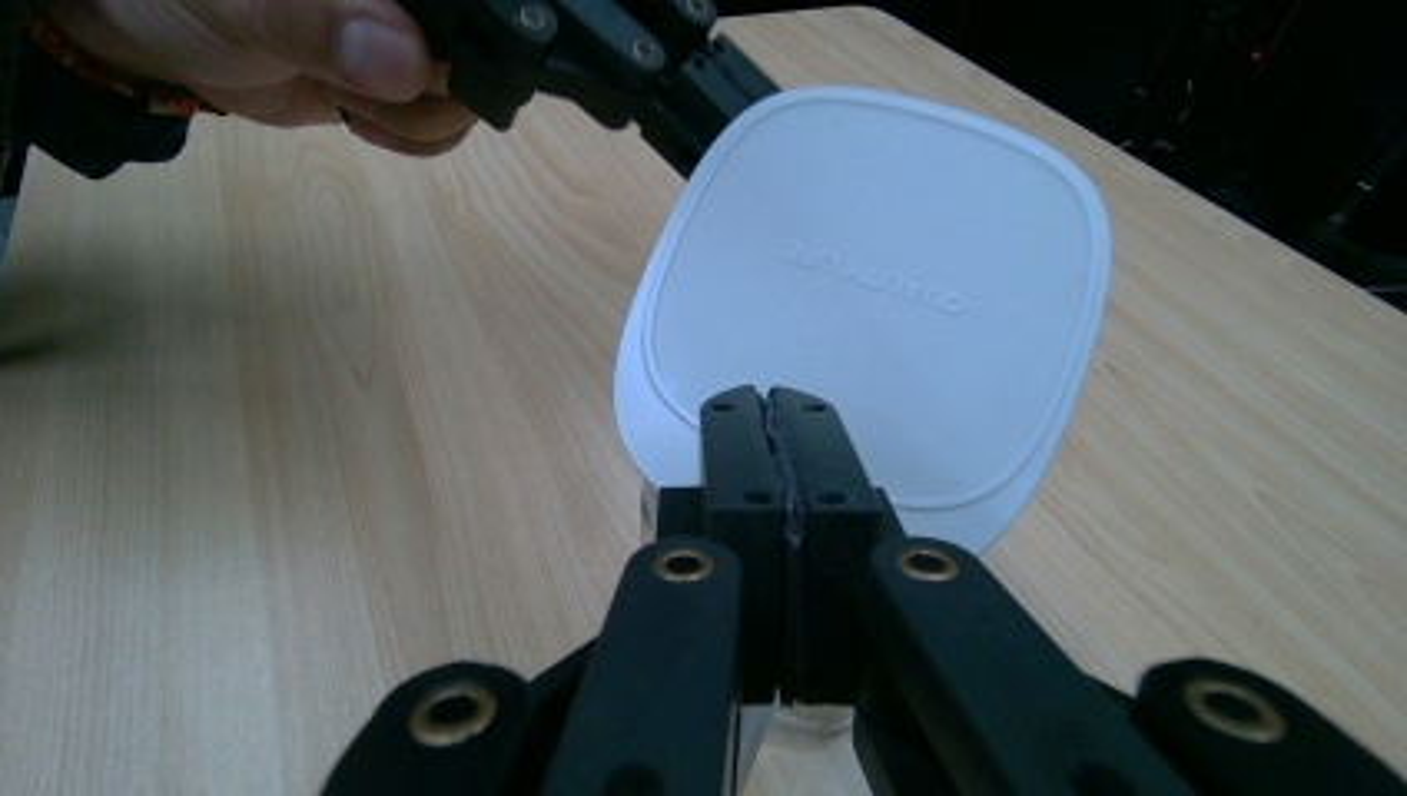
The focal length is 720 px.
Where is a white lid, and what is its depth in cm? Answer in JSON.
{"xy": [877, 273], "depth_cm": 12.4}
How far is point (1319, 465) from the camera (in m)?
0.288
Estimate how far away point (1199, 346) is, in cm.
33.7
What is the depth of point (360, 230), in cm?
34.4
